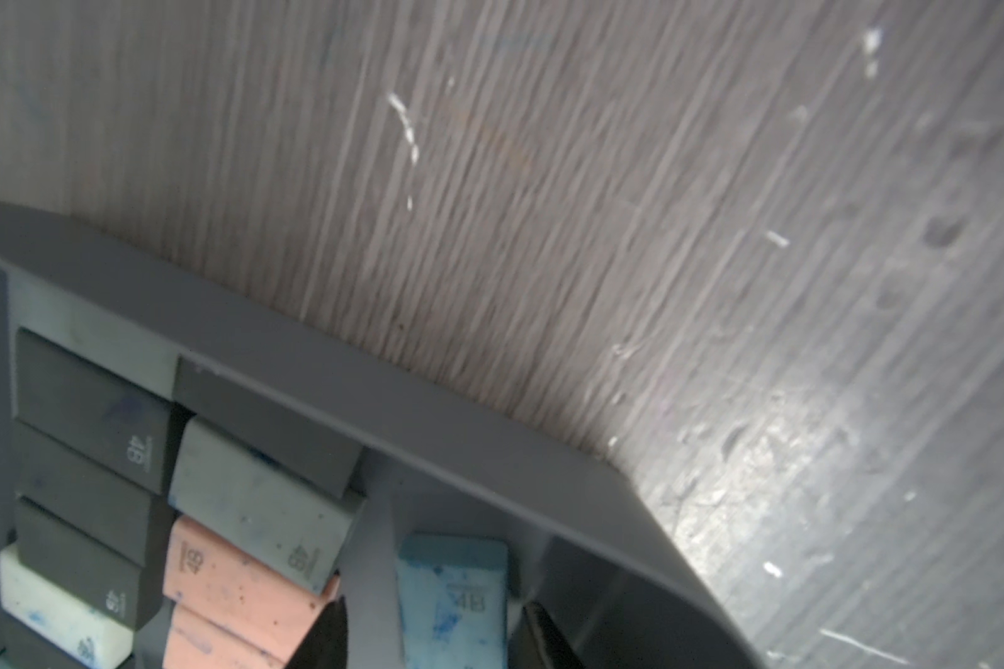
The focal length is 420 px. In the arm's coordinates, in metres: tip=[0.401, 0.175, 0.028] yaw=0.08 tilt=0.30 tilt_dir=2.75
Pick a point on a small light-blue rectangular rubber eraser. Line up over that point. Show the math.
Small light-blue rectangular rubber eraser: at (452, 573)
Going straight down, the gripper lands at: (449, 612)
Error right in the picture ≈ 0.001 m
Error up in the picture ≈ 0.009 m
Picture right, in the arm's axes = (cos(yaw), sin(yaw)) = (cos(0.08), sin(0.08)) = (0.997, 0.080)
Picture up, in the arm's axes = (-sin(yaw), cos(yaw)) = (-0.080, 0.997)
Move = error right × picture right + error up × picture up = 0.001 × (0.997, 0.080) + 0.009 × (-0.080, 0.997) = (0.000, 0.009) m
New position = tip + move = (0.401, 0.175) + (0.000, 0.009) = (0.401, 0.184) m
Distance to move = √(0.000² + 0.009²) = 0.009 m
Lined up to begin with (within 0.02 m)? 0.009 < 0.02, so yes
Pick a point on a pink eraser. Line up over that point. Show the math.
Pink eraser: at (217, 580)
Going straight down, the gripper lands at: (449, 612)
Error right in the picture ≈ -0.063 m
Error up in the picture ≈ -0.005 m, after correcting for the viewing angle (in raw pixels, the point is above the landing spot)
Picture right, in the arm's axes = (cos(yaw), sin(yaw)) = (cos(0.08), sin(0.08)) = (0.997, 0.080)
Picture up, in the arm's axes = (-sin(yaw), cos(yaw)) = (-0.080, 0.997)
Move = error right × picture right + error up × picture up = -0.063 × (0.997, 0.080) + (-0.005) × (-0.080, 0.997) = (-0.062, -0.010) m
New position = tip + move = (0.401, 0.175) + (-0.062, -0.010) = (0.339, 0.165) m
Distance to move = √((-0.062)² + (-0.010)²) = 0.063 m
Lined up to begin with (within 0.02 m)? 0.063 ≥ 0.02, so no
